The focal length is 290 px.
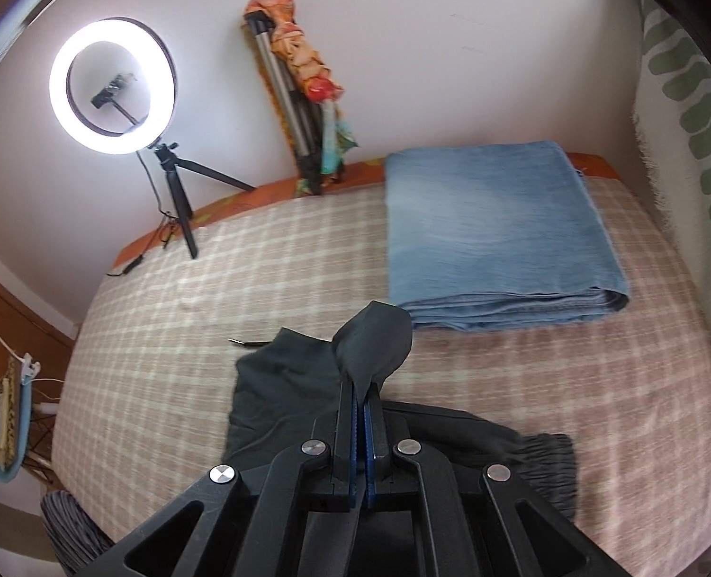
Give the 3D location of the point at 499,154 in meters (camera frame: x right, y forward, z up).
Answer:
(0.181, 0.309, 0.174)

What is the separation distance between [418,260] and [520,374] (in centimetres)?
13.5

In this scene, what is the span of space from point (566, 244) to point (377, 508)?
27.5cm

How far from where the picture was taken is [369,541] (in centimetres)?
13.4

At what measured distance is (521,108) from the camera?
34.1cm

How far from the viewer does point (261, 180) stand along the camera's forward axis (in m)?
0.491

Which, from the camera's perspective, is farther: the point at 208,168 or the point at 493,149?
the point at 208,168

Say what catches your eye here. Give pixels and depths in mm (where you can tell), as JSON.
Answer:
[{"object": "folded blue cloth", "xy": [493, 235], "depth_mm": 254}, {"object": "gathered waistband", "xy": [547, 463]}, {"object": "checked bedcover", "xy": [161, 363], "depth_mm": 320}]

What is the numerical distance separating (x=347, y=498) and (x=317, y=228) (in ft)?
1.142

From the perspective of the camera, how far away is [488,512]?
49mm

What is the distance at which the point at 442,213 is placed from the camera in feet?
0.917

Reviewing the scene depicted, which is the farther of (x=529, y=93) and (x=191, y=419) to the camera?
(x=529, y=93)

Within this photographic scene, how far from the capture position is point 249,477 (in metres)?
0.063

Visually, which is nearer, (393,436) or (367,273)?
(393,436)

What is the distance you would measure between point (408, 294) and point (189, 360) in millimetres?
271

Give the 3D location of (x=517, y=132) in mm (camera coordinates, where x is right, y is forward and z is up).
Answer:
(267, 376, 263)

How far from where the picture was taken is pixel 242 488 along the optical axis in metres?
0.058

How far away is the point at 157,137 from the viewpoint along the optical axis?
323 mm
